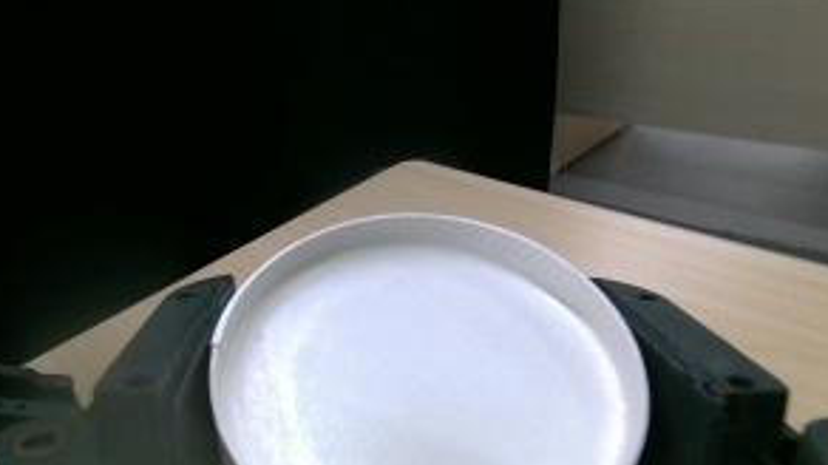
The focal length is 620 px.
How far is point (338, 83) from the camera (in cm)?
104.1
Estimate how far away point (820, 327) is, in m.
0.395
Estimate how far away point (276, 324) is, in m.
0.088
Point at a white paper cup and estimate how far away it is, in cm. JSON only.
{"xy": [426, 375], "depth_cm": 8.2}
